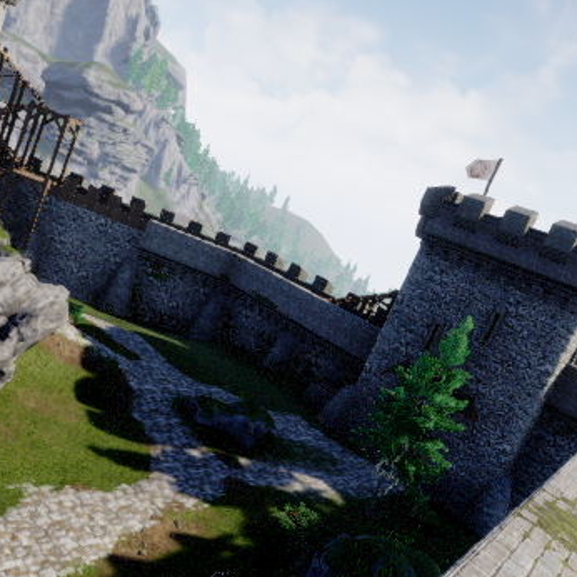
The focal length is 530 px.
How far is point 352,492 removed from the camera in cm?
2805

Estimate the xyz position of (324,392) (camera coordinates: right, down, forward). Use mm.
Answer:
(2431, 7476, 38491)

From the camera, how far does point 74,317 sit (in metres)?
33.5

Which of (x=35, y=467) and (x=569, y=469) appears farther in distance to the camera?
(x=35, y=467)

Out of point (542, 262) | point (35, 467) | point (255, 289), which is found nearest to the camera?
point (35, 467)

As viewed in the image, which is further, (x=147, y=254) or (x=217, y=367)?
(x=147, y=254)

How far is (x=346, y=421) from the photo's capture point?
35604 millimetres

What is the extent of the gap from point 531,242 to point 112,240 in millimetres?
32914

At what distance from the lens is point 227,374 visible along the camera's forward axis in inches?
1451

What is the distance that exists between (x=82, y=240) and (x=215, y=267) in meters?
12.0

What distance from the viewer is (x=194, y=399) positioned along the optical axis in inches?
1124

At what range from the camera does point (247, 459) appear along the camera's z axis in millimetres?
26507

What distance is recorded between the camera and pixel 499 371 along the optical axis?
1224 inches

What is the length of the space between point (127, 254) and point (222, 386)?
726 inches

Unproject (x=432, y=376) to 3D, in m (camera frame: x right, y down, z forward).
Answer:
(6.62, 4.09, 25.40)

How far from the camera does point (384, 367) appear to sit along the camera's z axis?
114 feet

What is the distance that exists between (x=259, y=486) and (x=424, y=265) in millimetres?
17340

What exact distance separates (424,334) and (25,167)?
36.7 meters

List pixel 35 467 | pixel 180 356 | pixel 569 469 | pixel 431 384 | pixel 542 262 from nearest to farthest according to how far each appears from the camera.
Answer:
pixel 569 469 < pixel 35 467 < pixel 431 384 < pixel 542 262 < pixel 180 356

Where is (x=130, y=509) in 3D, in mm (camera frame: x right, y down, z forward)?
(-5866, 8158, 19313)

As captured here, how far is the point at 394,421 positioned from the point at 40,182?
34848 mm

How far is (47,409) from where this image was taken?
22487 millimetres

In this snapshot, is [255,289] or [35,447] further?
[255,289]
